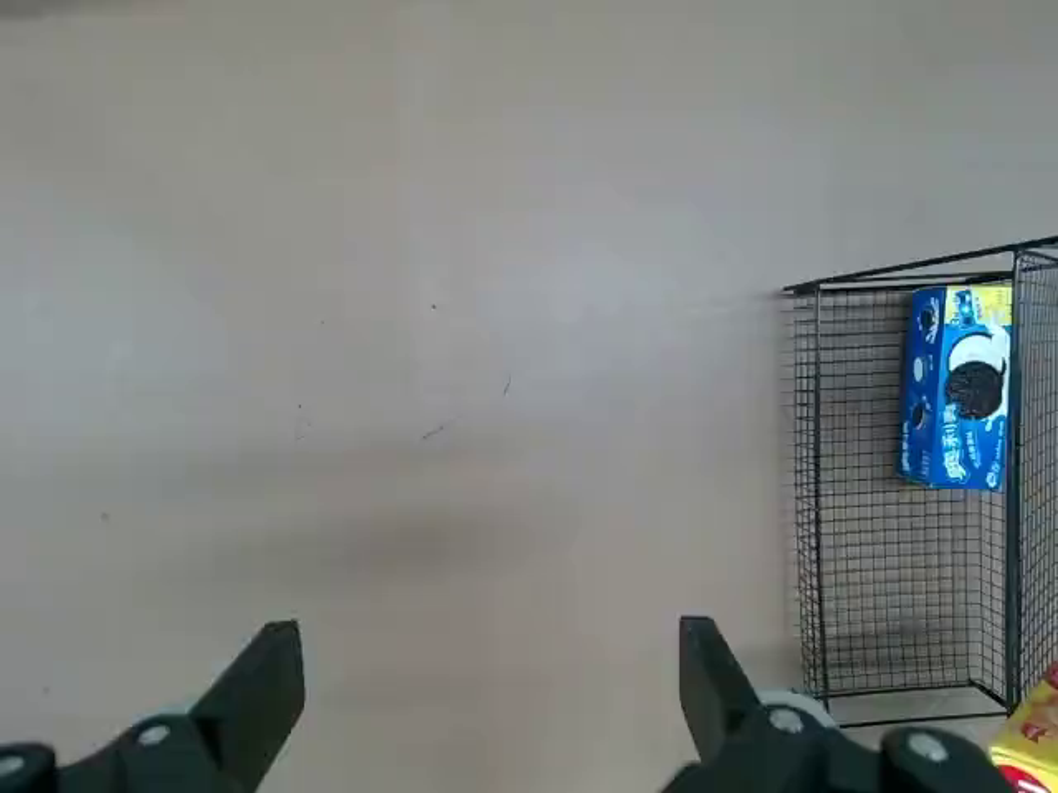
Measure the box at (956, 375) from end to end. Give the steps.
Real size ≈ 17.0 cm
Edges: (950, 486), (961, 286)
Size in the image = √((961 - 950)² + (486 - 286)²) = 200 px
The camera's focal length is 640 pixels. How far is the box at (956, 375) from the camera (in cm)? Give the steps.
Distance from the camera = focal length × real size / size in the image = 640 × 17.0 / 200 = 54.4 cm
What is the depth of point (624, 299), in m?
0.589
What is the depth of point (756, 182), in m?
0.584
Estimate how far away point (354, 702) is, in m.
0.612
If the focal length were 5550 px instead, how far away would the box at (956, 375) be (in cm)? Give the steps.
Distance from the camera = focal length × real size / size in the image = 5550 × 17.0 / 200 = 471.8 cm
